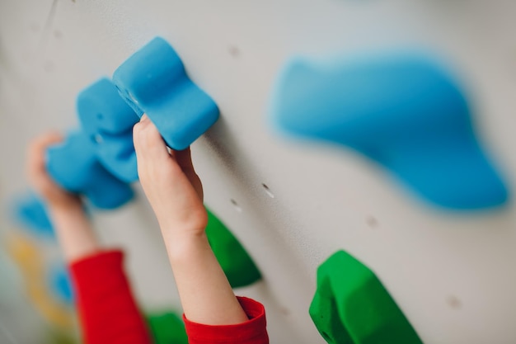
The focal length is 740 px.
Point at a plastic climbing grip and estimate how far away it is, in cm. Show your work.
Location: (393, 123)
Edges: (284, 68), (505, 187)
Size in pixels = √((505 - 284)² + (187 - 68)²) = 251 px
Physical size ≈ 19.8 cm
Depth = focal length × physical size / size in pixels = 740 × 19.8 / 251 = 58.4 cm
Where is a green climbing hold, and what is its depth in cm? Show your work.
Location: (231, 254)
Edges: (206, 208), (250, 284)
Size in pixels = √((250 - 206)² + (284 - 208)²) = 88 px
Physical size ≈ 10.1 cm
Depth = focal length × physical size / size in pixels = 740 × 10.1 / 88 = 84.9 cm
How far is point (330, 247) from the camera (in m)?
0.724
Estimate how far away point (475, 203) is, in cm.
59.3
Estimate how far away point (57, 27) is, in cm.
85.6
